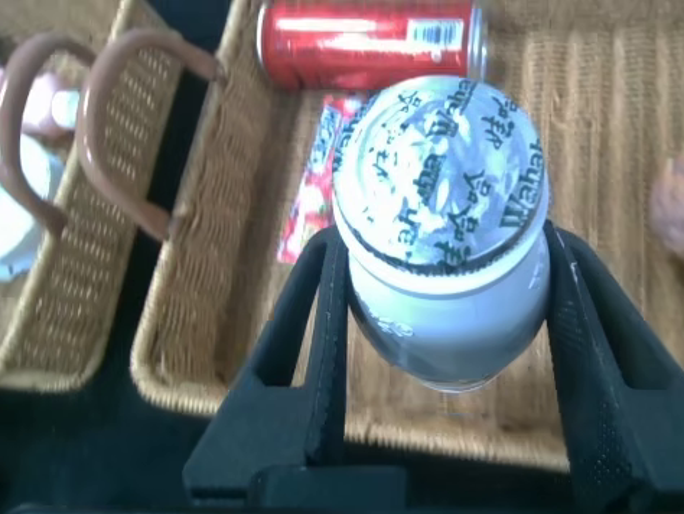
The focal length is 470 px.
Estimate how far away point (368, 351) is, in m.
0.291
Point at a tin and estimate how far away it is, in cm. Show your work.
Position in the image: (331, 45)
Endpoints: (257, 47), (487, 43)
Size in pixels = sqrt((487 - 257)**2 + (47 - 43)**2) = 230 px
Actual size ~ 15.2 cm
Depth = focal length * actual size / size in pixels = 470 * 15.2 / 230 = 31.1 cm
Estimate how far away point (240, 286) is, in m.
0.319
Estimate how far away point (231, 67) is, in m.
0.303
